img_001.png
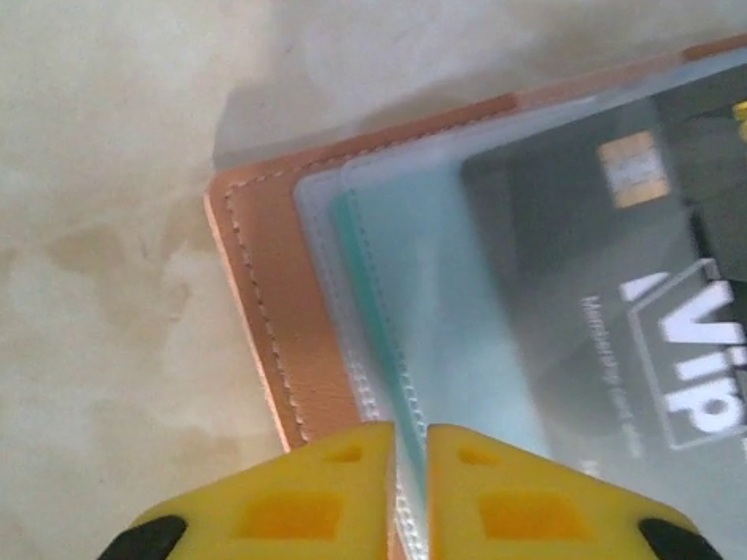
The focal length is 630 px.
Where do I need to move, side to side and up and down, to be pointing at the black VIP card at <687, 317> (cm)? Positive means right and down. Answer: (4.5, -1.4)
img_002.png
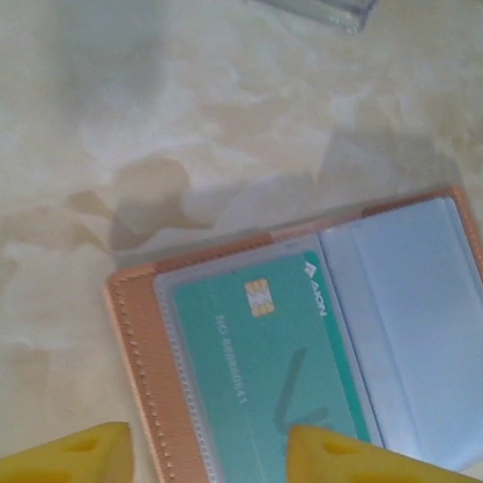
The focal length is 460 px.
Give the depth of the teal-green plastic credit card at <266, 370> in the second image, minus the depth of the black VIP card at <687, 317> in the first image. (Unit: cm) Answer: 3.7
